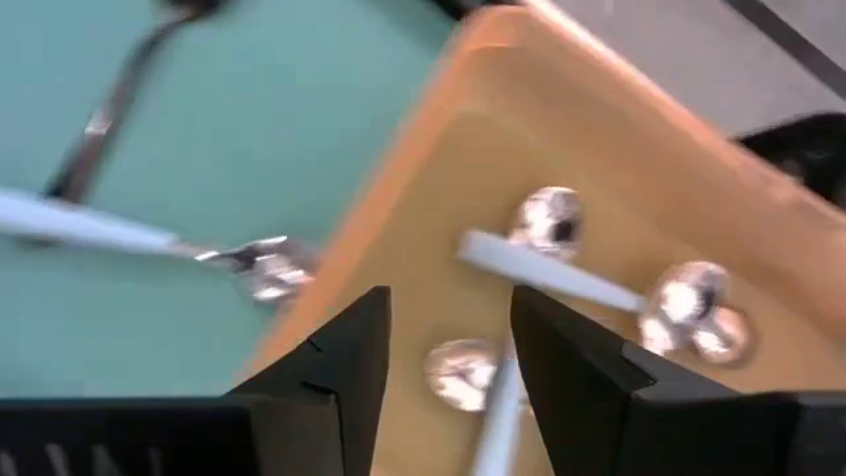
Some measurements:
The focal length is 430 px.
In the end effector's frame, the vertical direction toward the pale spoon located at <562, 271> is down.
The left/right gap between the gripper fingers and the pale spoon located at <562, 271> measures 5.3 centimeters to the right.
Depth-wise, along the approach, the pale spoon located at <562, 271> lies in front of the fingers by 8.2 centimeters.
